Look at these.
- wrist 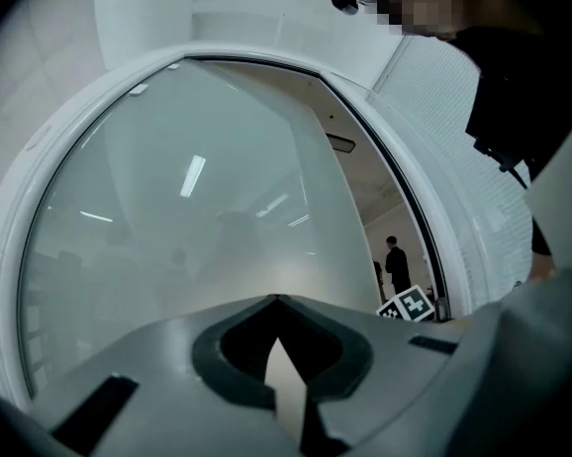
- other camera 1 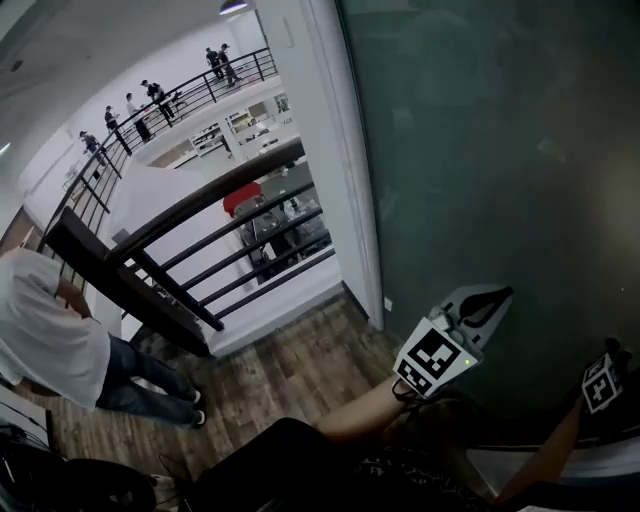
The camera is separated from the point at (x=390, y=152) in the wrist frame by 39.8 cm.
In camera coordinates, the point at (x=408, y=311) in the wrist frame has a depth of 21.8 cm.
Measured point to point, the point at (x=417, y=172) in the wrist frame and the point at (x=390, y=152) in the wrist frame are 11.4 cm apart.
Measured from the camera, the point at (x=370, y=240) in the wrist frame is 549.3 cm away.
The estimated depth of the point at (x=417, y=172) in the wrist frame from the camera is 33.4 cm.
